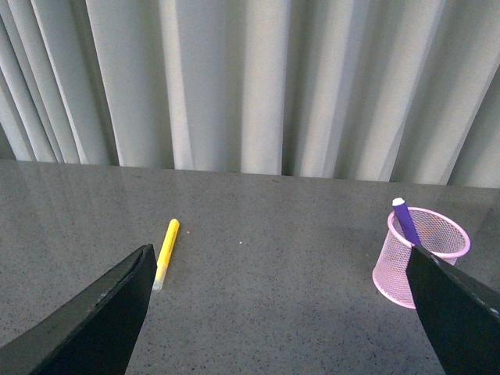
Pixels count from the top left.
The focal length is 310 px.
Input: If I wanted my jaws lined up with the purple pen located at (401, 212), how far would I slide sideways? Tell me briefly.
Output: 0.177m to the right.
Input: How far does the hand have to reach forward to get level with the purple pen located at (401, 212)? Tell me briefly.
Output: Still 0.237m.
